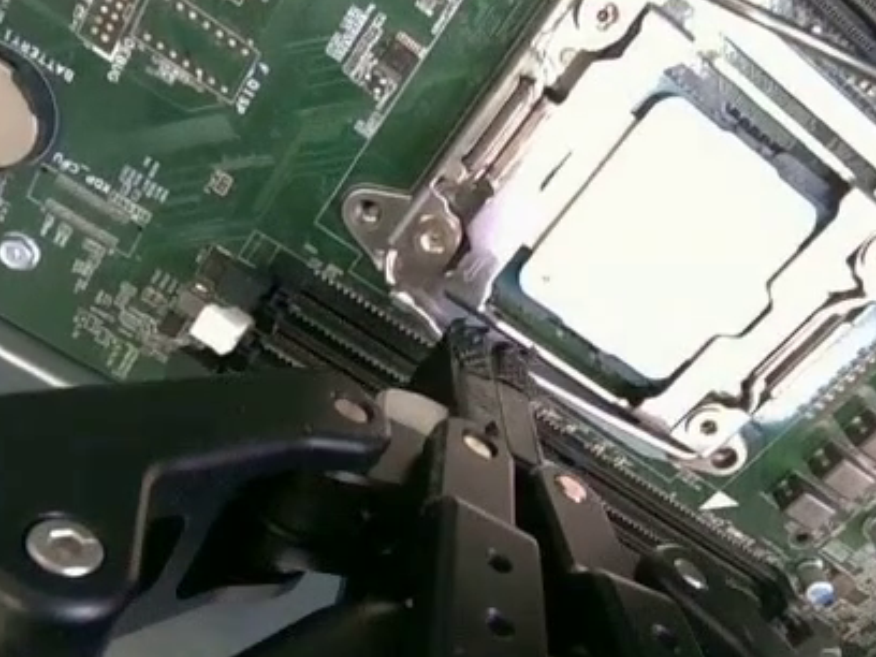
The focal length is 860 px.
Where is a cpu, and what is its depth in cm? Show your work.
Location: (675, 243)
Edge pixels: (597, 344), (751, 149)
Apparent span = √((751 − 597)² + (344 − 149)²) = 248 px
Physical span ≈ 4.3 cm
Depth = focal length × physical span ÷ apparent span = 860 × 4.3 ÷ 248 = 14.9 cm
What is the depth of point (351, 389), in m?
0.115
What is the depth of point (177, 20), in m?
0.144
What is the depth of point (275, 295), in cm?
15.5
